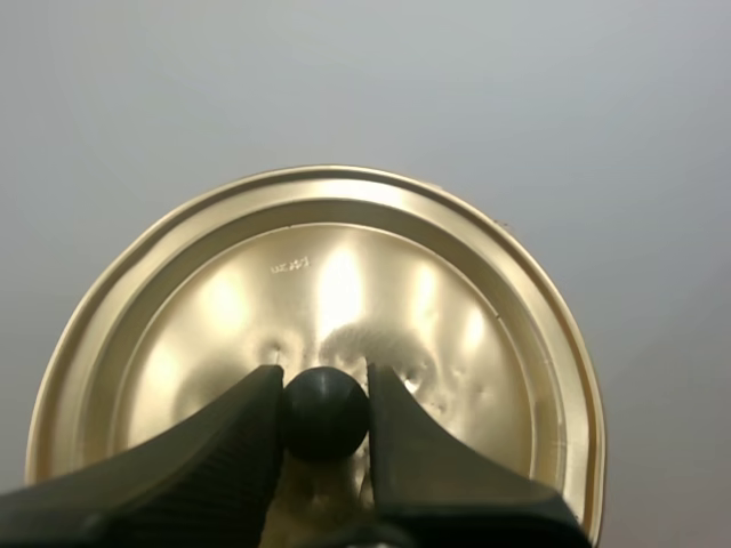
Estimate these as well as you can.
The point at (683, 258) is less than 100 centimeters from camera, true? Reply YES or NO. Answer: YES
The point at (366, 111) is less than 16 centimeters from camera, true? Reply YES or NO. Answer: NO
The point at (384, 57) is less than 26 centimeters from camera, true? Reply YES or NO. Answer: NO
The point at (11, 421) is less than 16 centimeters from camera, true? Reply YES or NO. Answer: NO
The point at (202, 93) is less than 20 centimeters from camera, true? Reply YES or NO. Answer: NO
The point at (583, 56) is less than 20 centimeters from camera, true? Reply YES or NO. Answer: NO
